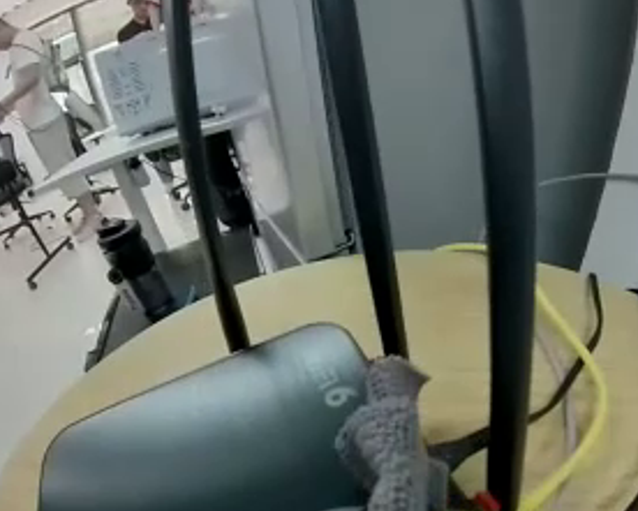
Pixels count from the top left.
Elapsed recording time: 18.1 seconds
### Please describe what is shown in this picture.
The picture shows a dark device with tall black antennas and several cables on a round table, with people, a desk and office chairs in the background.

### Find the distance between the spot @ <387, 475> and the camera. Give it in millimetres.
About 83 mm from the camera.

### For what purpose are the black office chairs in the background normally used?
Sitting at a desk

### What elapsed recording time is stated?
The stated elapsed recording time is 18.1 seconds.

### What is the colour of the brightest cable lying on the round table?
The brightest cable on the round table is yellow.

